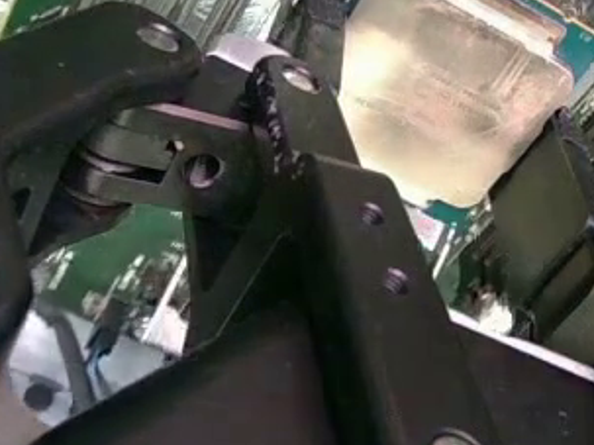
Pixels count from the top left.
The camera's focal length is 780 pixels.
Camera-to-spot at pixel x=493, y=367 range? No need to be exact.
It's 0.08 meters away.
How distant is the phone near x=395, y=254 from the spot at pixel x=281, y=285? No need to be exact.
This photo doesn't show any phone.
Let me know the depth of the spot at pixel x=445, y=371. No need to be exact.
Around 0.07 meters.
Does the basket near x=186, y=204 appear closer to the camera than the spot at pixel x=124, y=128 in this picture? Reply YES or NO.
The camera can't see the basket from here.
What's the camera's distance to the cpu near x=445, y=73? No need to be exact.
It's about 0.14 meters away.
